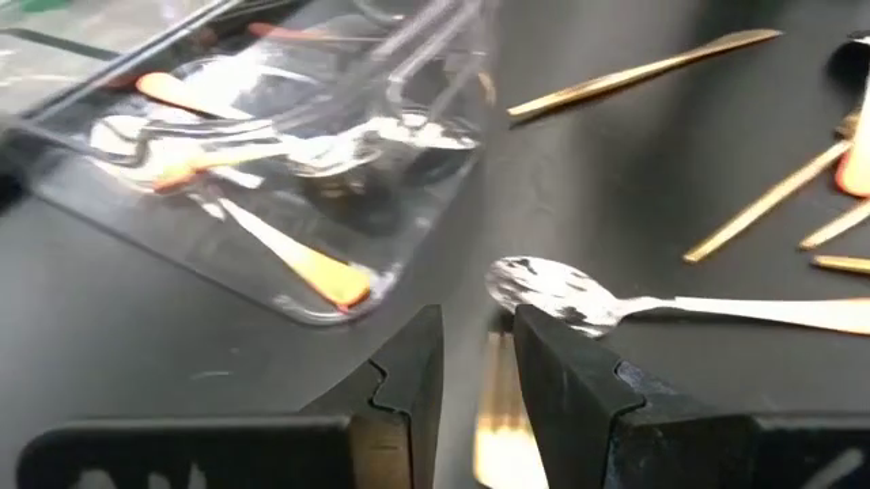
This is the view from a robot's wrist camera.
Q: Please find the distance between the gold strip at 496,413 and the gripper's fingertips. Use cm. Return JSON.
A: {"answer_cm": 5.8}
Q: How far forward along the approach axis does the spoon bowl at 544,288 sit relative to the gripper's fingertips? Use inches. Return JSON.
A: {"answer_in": 2.1}
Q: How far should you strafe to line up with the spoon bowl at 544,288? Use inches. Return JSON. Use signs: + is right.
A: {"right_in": 1.1}
